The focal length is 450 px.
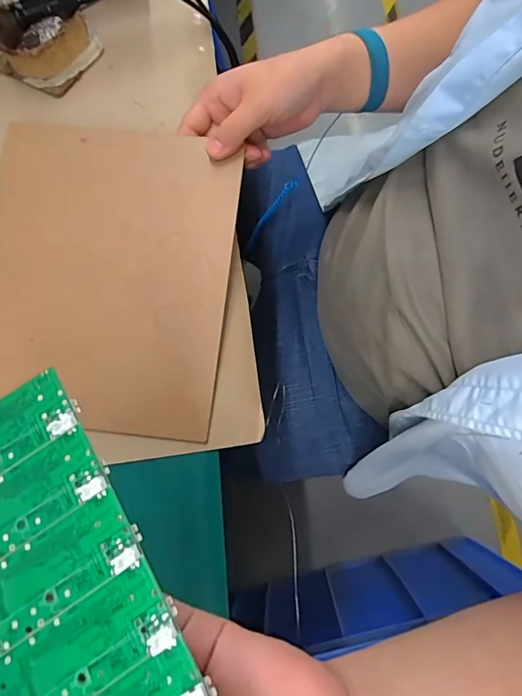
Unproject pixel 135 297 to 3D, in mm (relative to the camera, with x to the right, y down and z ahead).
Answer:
(-105, -45, 375)

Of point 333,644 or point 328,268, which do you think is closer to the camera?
point 328,268

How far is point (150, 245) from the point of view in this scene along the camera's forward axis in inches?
14.82

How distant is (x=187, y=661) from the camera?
0.570 feet

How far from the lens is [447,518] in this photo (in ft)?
3.56

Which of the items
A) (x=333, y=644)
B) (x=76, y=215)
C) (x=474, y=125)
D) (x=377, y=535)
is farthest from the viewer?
(x=377, y=535)

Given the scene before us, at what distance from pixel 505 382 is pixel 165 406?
246mm

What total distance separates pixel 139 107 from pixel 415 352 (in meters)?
0.34

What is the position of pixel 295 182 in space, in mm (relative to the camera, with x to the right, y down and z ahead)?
(46, -224, 577)

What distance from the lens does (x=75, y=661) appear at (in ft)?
0.58

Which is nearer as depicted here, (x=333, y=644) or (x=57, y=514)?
(x=57, y=514)

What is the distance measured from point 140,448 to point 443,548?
2.879 feet

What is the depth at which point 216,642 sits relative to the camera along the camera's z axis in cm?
21.2

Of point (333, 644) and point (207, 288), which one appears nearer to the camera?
point (207, 288)

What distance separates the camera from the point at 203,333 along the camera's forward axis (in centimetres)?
38.3

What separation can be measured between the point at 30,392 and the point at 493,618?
11.48 inches

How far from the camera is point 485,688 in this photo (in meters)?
0.25

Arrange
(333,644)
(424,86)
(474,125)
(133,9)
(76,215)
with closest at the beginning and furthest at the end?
(474,125) → (424,86) → (76,215) → (133,9) → (333,644)

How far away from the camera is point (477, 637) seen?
0.908 feet

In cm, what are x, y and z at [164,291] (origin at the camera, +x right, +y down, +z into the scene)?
(-8.2, -5.0, 37.8)

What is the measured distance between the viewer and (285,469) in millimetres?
550

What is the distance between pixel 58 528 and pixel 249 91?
337 mm

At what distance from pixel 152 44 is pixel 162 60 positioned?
0.02 m
